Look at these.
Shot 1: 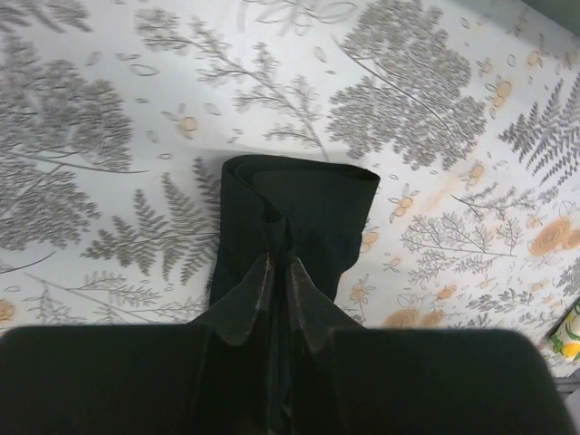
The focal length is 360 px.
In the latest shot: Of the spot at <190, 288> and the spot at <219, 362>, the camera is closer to the spot at <219, 362>.
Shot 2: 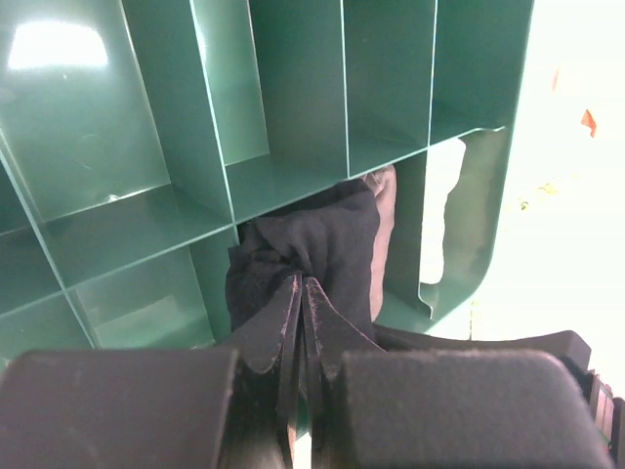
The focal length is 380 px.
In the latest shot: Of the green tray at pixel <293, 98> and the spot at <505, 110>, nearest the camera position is the green tray at pixel <293, 98>.
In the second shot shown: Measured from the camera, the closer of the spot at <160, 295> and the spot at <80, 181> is the spot at <80, 181>.
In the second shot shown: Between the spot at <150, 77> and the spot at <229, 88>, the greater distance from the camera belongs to the spot at <229, 88>.
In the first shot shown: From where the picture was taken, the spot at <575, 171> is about 0.302 meters away.
